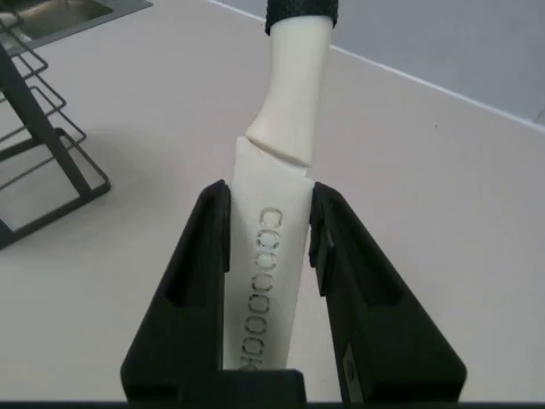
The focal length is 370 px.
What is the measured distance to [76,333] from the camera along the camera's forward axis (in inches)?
9.86

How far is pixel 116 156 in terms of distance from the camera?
35.8 cm

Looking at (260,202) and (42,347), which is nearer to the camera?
(260,202)

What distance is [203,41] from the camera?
502 mm

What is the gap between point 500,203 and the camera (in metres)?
0.355

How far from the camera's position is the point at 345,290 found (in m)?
0.086

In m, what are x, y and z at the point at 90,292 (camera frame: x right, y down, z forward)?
(-0.136, 0.066, 0.270)

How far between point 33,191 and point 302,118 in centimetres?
30.5

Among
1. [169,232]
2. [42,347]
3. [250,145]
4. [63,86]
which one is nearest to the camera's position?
[250,145]

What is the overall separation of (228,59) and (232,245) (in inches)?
16.37

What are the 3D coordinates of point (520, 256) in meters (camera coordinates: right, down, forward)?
(0.202, 0.042, 0.320)

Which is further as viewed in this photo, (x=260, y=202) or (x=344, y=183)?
(x=344, y=183)

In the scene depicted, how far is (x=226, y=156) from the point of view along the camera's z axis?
370 mm

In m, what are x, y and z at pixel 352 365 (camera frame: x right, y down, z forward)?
(0.017, 0.034, 0.079)

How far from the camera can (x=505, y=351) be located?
0.268m

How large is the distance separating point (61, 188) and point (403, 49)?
0.459m

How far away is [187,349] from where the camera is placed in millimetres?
67

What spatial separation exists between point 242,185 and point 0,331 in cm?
24.4

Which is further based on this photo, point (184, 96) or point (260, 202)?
point (184, 96)

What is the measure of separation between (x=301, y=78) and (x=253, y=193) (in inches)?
1.44

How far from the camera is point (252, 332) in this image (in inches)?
5.01

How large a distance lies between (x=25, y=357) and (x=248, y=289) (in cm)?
21.0

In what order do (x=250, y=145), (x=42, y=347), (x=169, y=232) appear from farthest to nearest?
1. (x=169, y=232)
2. (x=42, y=347)
3. (x=250, y=145)
